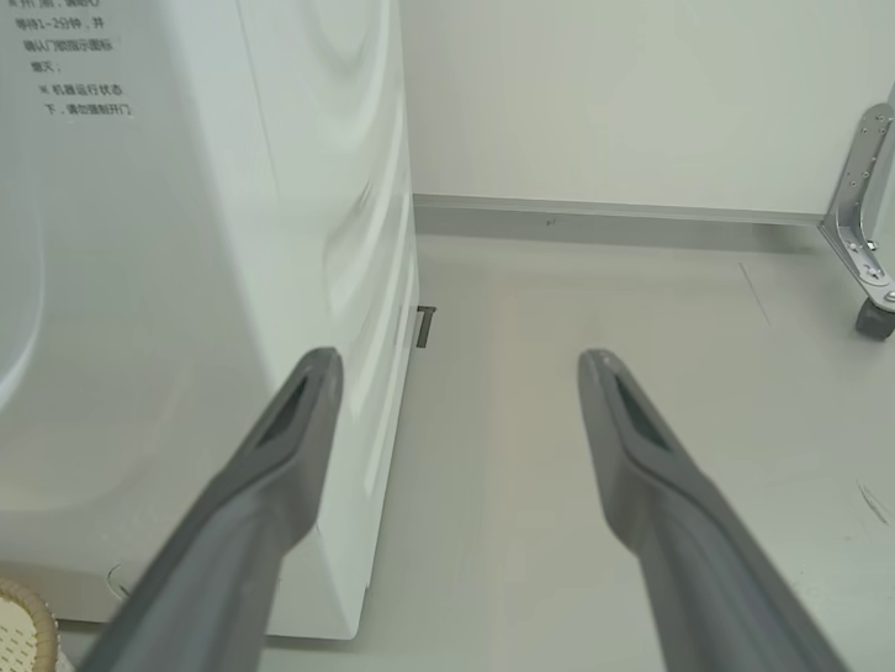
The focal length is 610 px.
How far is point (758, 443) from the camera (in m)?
0.59
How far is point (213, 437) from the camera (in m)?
0.28
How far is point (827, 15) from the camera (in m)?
0.63
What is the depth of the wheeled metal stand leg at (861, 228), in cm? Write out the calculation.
Real size ≈ 23.8 cm
Edge pixels: (853, 137), (871, 336)
Size in the image = √((871 − 853)² + (336 − 137)²) = 200 px
Distance from the camera = focal length × real size ÷ size in the image = 610 × 23.8 ÷ 200 = 72.6 cm
